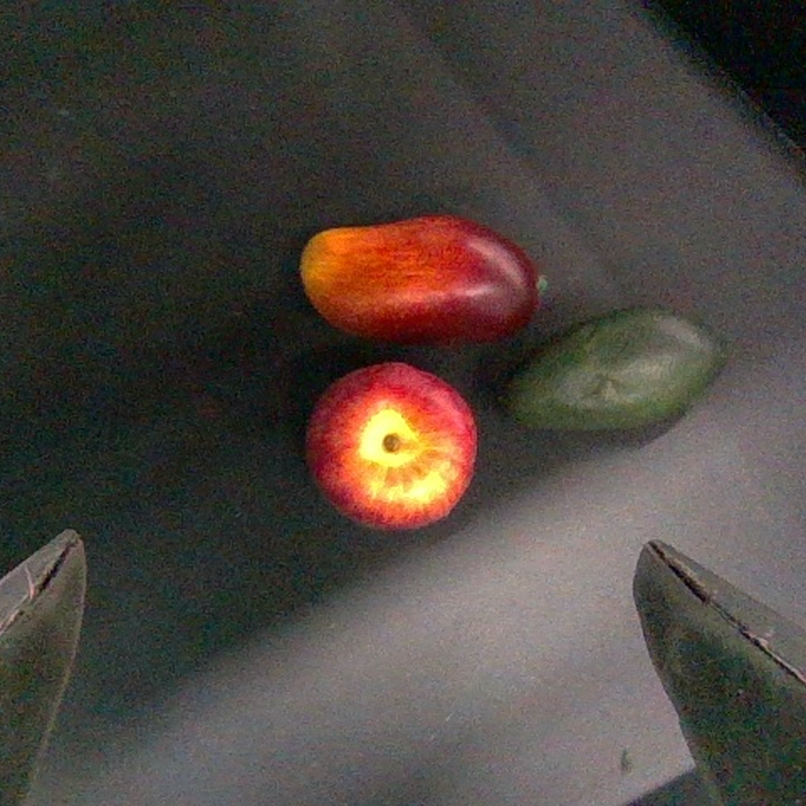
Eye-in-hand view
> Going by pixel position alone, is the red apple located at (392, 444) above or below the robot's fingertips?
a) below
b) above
b) above
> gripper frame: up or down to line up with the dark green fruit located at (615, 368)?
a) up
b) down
b) down
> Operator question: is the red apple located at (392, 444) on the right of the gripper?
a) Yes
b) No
a) Yes
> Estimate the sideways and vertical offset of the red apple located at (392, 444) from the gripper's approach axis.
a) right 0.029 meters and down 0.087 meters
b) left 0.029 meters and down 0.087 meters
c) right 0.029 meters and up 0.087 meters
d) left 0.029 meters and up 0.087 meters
a) right 0.029 meters and down 0.087 meters
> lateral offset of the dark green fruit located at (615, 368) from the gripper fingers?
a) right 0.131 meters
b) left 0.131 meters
a) right 0.131 meters
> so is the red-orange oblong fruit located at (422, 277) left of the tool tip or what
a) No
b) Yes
a) No
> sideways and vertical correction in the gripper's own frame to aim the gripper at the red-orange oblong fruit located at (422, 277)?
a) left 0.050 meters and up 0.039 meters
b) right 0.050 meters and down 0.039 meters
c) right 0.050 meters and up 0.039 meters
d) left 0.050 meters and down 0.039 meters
b) right 0.050 meters and down 0.039 meters
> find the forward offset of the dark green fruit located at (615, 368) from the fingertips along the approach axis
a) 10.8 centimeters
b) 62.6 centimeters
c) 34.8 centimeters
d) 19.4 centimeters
d) 19.4 centimeters
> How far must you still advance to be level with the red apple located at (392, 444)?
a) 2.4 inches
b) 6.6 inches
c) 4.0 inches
b) 6.6 inches
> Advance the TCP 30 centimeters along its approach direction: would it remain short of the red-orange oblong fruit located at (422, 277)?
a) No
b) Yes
a) No
